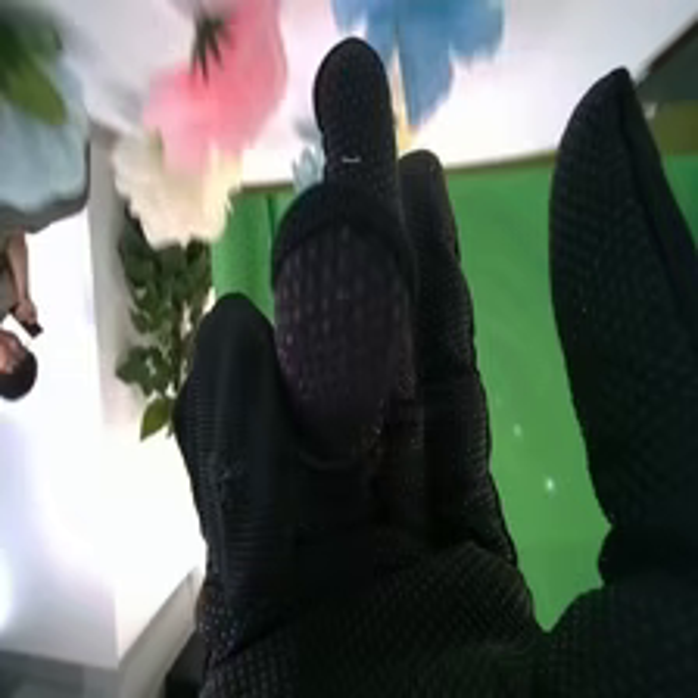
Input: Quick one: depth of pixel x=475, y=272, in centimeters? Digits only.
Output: 113
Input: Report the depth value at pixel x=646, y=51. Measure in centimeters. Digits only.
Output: 16
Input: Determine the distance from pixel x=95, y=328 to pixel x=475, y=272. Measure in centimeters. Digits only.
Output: 259
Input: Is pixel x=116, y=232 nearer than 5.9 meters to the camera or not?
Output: Yes.
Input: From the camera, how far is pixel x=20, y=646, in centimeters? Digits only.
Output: 265
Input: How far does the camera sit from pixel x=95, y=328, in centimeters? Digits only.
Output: 247
